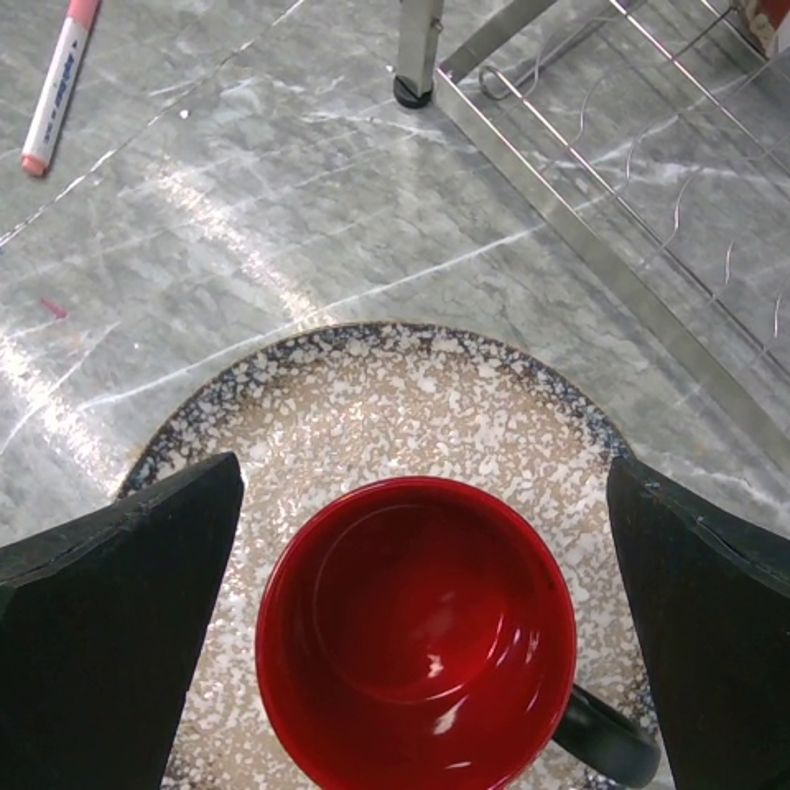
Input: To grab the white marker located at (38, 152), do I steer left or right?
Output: That's left.
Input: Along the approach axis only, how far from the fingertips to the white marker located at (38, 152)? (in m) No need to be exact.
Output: 0.24 meters ahead.
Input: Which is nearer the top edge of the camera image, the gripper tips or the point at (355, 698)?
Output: The gripper tips are closer to the top edge than the point at (355, 698).
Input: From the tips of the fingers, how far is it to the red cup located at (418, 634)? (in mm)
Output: The gap is 179 millimeters.
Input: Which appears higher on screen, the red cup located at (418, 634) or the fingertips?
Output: The fingertips are higher in the 2D image.
